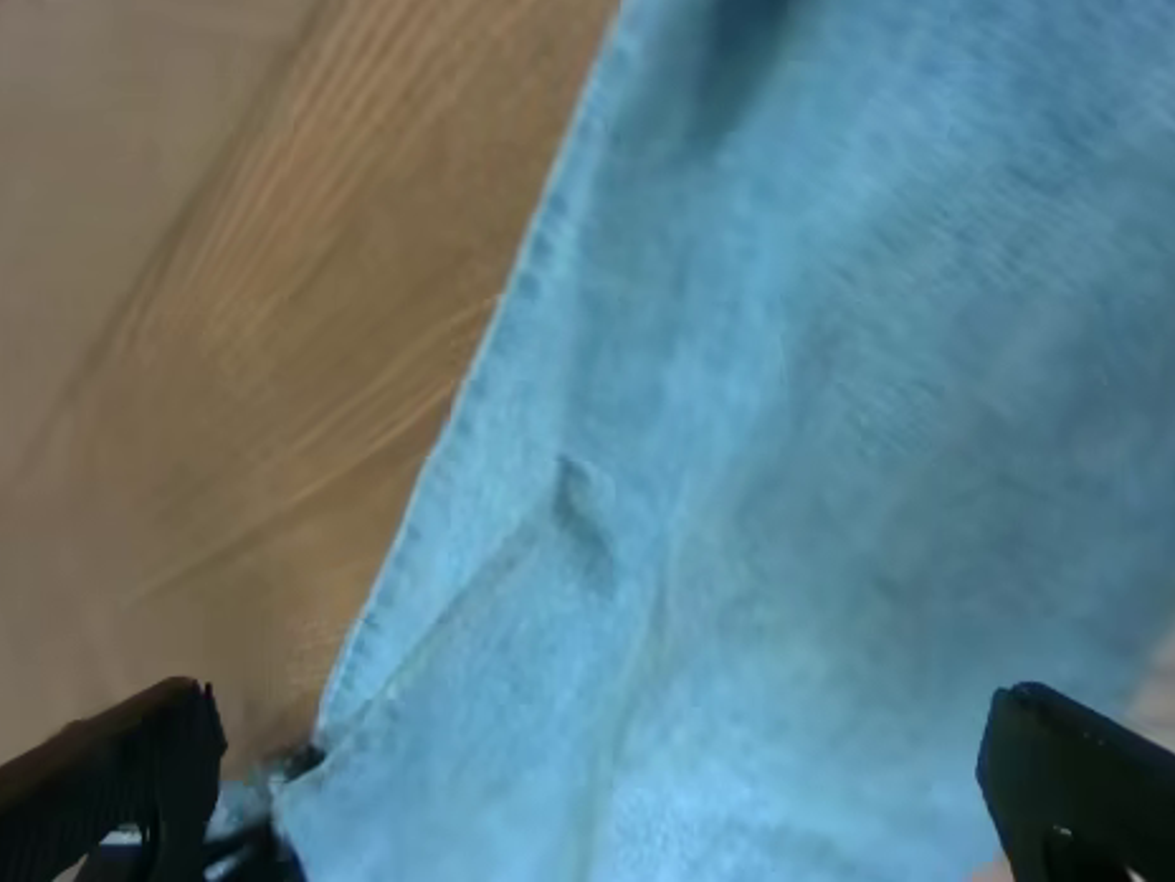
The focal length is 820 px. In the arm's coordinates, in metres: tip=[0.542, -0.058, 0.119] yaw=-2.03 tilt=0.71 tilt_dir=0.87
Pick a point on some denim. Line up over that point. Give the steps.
Denim: pixel (862, 427)
Where the gripper would land: (950, 465)
Gap right in the picture ~ -0.021 m
Gap up in the picture ~ 0.005 m
Picture right, in the arm's axes = (cos(yaw), sin(yaw)) = (cos(-2.03), sin(-2.03)) = (-0.443, -0.896)
Picture up, in the arm's axes = (-sin(yaw), cos(yaw)) = (0.896, -0.443)
Move = gap right * picture right + gap up * picture up = -0.021 * (-0.443, -0.896) + 0.005 * (0.896, -0.443) = (0.014, 0.017) m
Goal = tip + move = (0.542, -0.058) + (0.014, 0.017) = (0.556, -0.041) m
Length of the move = sqrt(0.014**2 + 0.017**2) = 0.022 m
Already lined up (within 0.02 m)? 0.022 >= 0.02, so no
